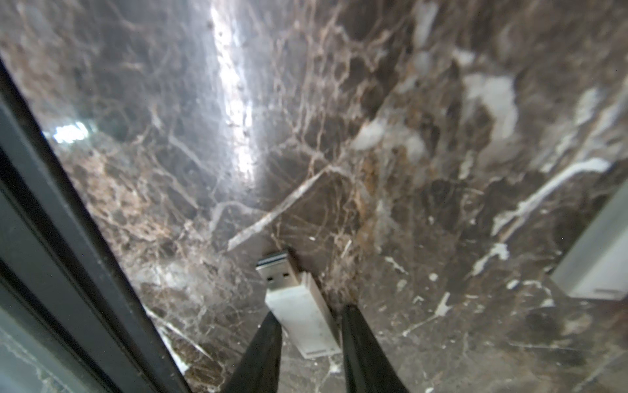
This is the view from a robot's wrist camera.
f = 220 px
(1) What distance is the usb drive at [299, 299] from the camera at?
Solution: Maybe 8.1 centimeters.
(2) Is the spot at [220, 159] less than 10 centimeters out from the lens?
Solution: Yes
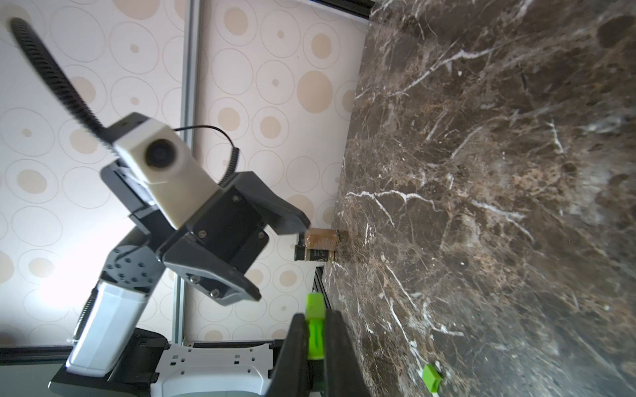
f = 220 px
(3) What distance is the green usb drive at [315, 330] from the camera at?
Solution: Maybe 8.6 centimeters.
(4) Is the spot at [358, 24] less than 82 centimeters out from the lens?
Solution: Yes
